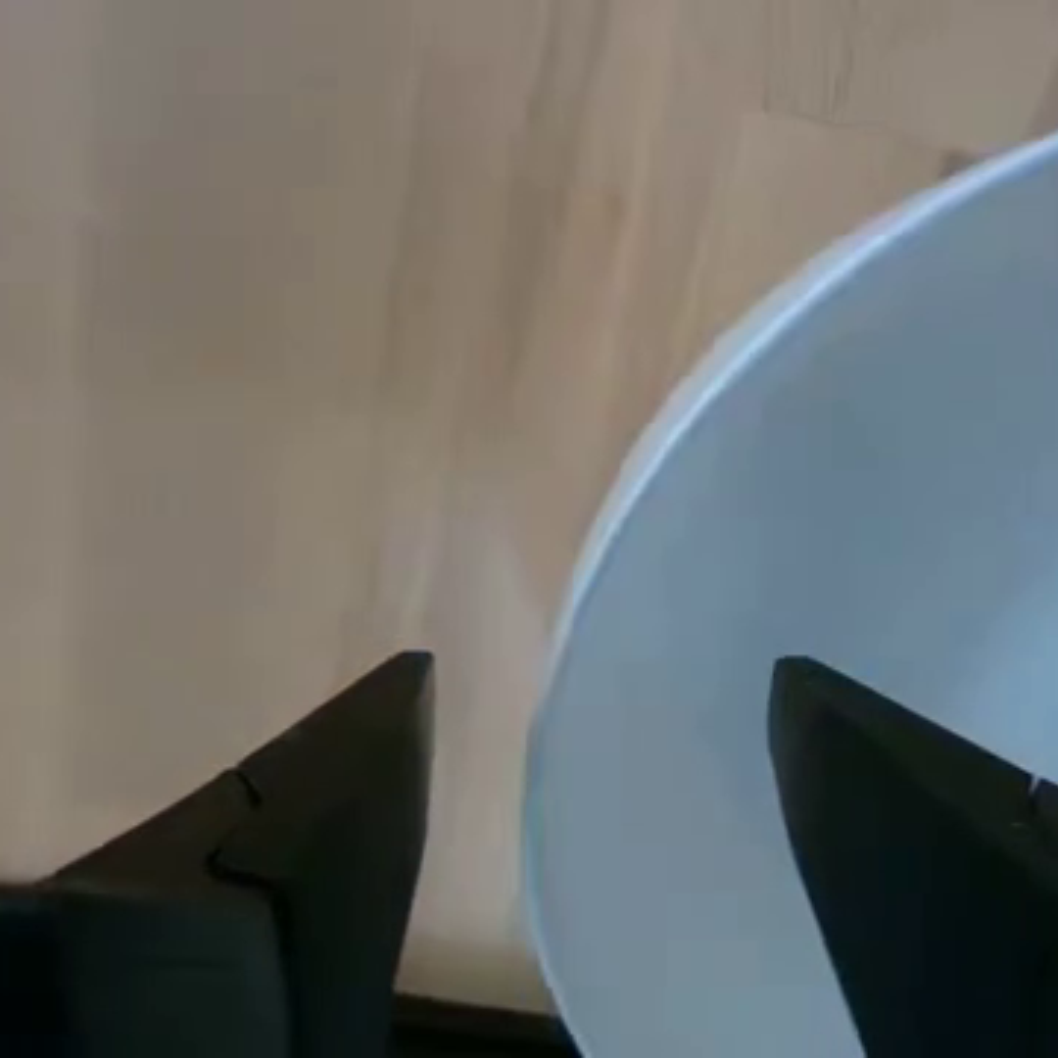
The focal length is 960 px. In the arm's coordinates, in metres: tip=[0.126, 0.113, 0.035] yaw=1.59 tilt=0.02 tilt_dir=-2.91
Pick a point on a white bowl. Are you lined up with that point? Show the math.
White bowl: pixel (1044, 474)
Spot straight below the gripper: (614, 661)
Error right in the image ≈ 0.066 m
Error up in the image ≈ 0.016 m
Image right, in the arm's axes = (cos(yaw), sin(yaw)) = (cos(1.59), sin(1.59)) = (-0.019, 1.000)
Image up, in the arm's axes = (-sin(yaw), cos(yaw)) = (-1.000, -0.019)
Move = error right × image right + error up × image up = 0.066 × (-0.019, 1.000) + 0.016 × (-1.000, -0.019) = (-0.017, 0.066) m
Target = tip + move = (0.126, 0.113) + (-0.017, 0.066) = (0.109, 0.179) m
Length of the move = √((-0.017)² + 0.066²) = 0.068 m
Lined up (within 0.02 m)? 0.068 ≥ 0.02, so no
